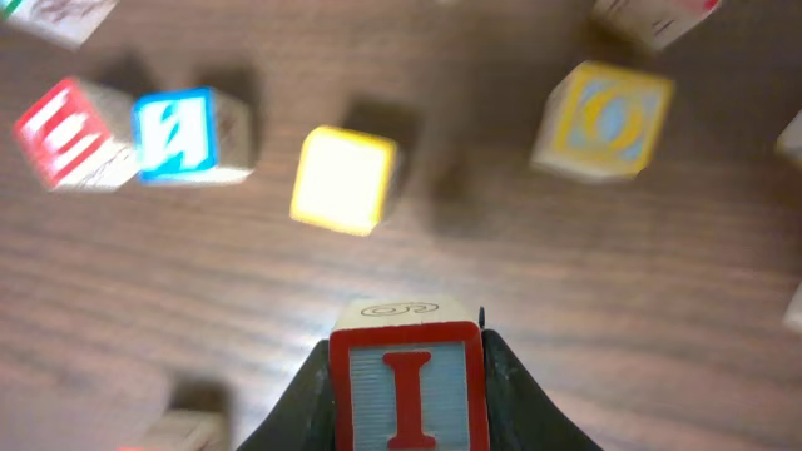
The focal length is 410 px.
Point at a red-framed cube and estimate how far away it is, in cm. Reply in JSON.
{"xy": [405, 345], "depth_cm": 8.2}
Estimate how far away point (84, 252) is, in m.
0.19
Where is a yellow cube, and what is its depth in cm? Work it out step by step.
Pixel: (346, 167)
Edges: (299, 171), (387, 190)
Apparent size = √((387 − 299)² + (190 − 171)²) = 90 px
True size ≈ 3.1 cm
Depth = focal length × true size / apparent size = 410 × 3.1 / 90 = 14.1 cm
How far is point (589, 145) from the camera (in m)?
0.13
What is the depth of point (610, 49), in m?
0.15
